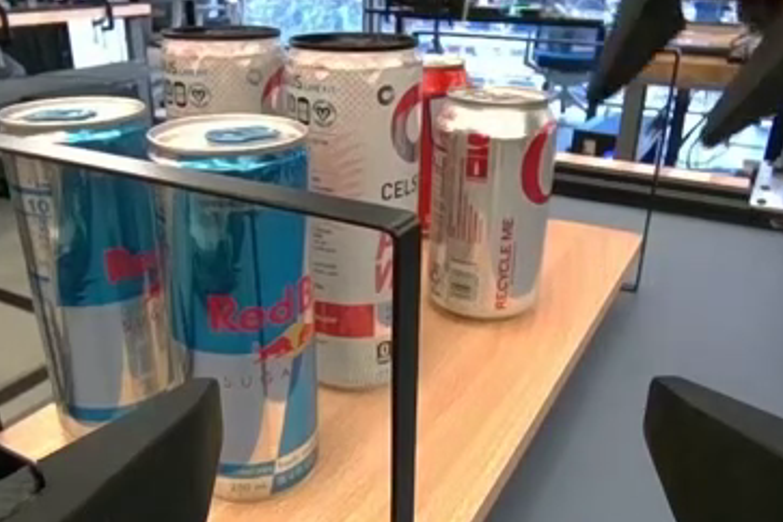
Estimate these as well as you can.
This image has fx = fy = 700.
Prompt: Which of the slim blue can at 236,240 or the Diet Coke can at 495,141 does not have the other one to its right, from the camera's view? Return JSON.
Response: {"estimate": "the Diet Coke can"}

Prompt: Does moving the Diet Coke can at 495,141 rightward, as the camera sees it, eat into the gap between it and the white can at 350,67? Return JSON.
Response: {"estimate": "no"}

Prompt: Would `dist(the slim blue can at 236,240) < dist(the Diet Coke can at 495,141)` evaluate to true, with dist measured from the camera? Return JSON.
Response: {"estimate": "yes"}

